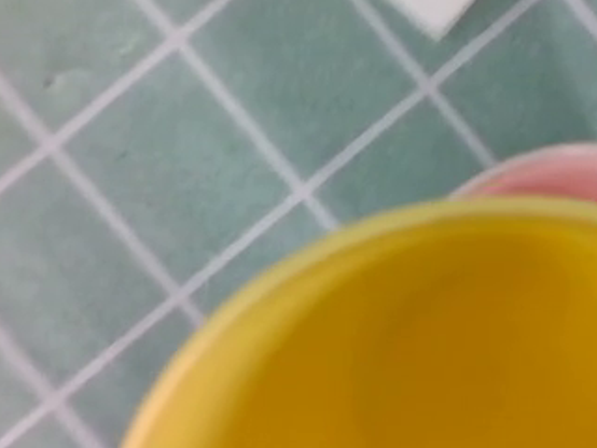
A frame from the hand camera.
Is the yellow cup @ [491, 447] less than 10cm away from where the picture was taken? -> No
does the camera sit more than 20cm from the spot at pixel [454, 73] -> Yes
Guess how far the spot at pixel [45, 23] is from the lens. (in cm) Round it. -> 29cm
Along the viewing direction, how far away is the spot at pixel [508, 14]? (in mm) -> 286mm
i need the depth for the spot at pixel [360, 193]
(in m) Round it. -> 0.29m
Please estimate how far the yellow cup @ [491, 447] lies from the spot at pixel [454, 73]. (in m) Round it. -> 0.14m
